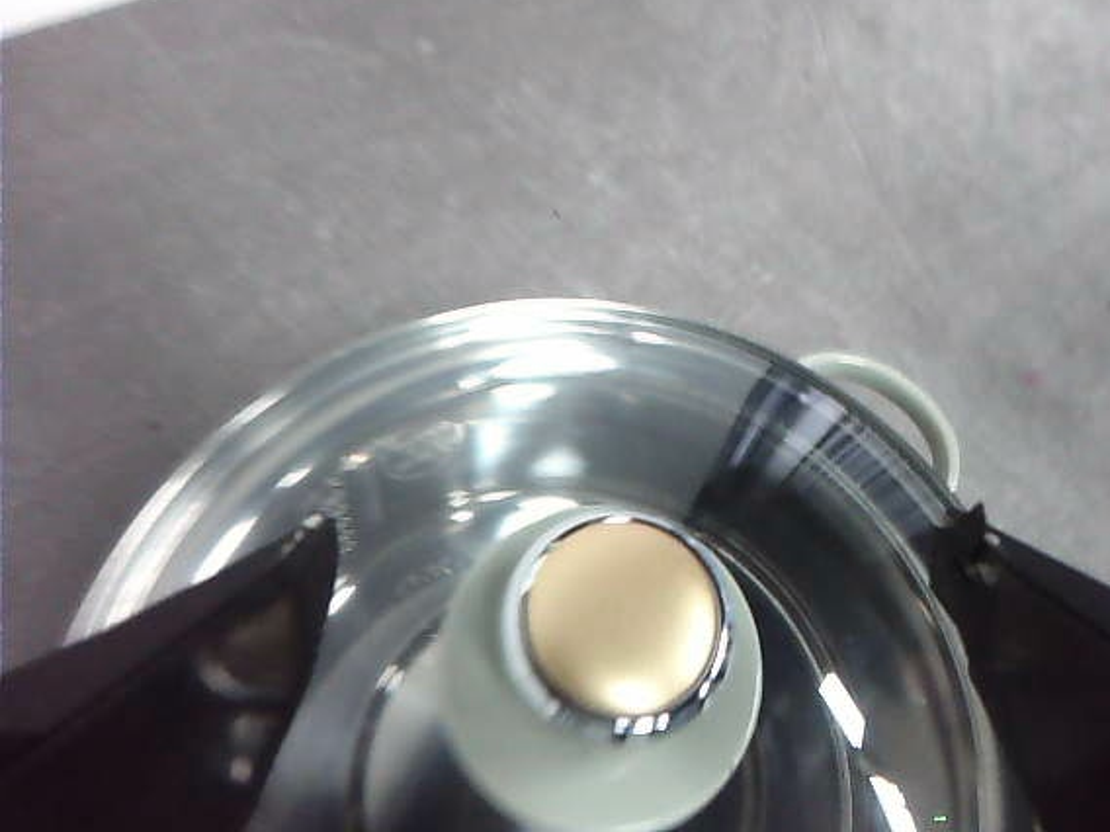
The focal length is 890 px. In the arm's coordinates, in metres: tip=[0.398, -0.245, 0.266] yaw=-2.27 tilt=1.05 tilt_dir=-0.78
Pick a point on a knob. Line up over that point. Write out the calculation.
Knob: pixel (622, 627)
Where the gripper would land: (603, 681)
Error right in the image ≈ 0.004 m
Error up in the image ≈ 0.011 m
Image right, in the arm's axes = (cos(yaw), sin(yaw)) = (cos(-2.27), sin(-2.27)) = (-0.644, -0.765)
Image up, in the arm's axes = (-sin(yaw), cos(yaw)) = (0.765, -0.644)
Move = error right * image right + error up * image up = 0.004 * (-0.644, -0.765) + 0.011 * (0.765, -0.644) = (0.006, -0.010) m
Goal = tip + move = (0.398, -0.245) + (0.006, -0.010) = (0.404, -0.255) m
Length of the move = sqrt(0.006^2 + (-0.010)^2) = 0.012 m
Already lined up (within 0.02 m)? 0.012 < 0.02, so yes
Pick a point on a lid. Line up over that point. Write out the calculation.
Lid: pixel (511, 403)
Where the gripper would land: (603, 681)
Error right in the image ≈ -0.027 m
Error up in the image ≈ 0.117 m
Image right, in the arm's axes = (cos(yaw), sin(yaw)) = (cos(-2.27), sin(-2.27)) = (-0.644, -0.765)
Image up, in the arm's axes = (-sin(yaw), cos(yaw)) = (0.765, -0.644)
Move = error right * image right + error up * image up = -0.027 * (-0.644, -0.765) + 0.117 * (0.765, -0.644) = (0.107, -0.055) m
Goal = tip + move = (0.398, -0.245) + (0.107, -0.055) = (0.505, -0.300) m
Length of the move = sqrt(0.107^2 + (-0.055)^2) = 0.120 m
Already lined up (within 0.02 m)? 0.120 >= 0.02, so no
